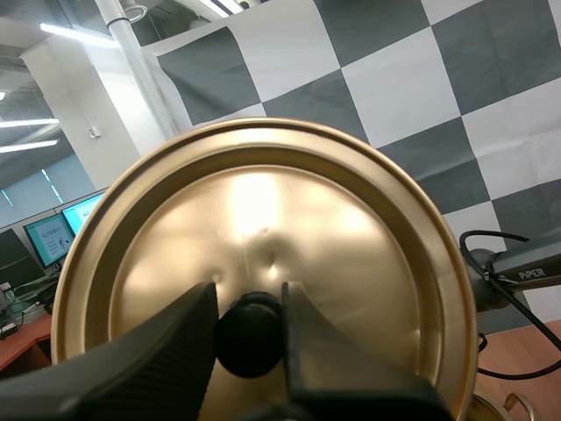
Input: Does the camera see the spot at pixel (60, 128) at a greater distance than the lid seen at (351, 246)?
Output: Yes
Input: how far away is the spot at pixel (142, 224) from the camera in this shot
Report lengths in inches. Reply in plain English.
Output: The spot at pixel (142, 224) sits about 6.2 in away.
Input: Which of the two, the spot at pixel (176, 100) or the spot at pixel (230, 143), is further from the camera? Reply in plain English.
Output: That's the spot at pixel (176, 100).
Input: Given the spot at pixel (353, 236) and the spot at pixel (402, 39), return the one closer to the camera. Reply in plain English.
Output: Should be the spot at pixel (353, 236).
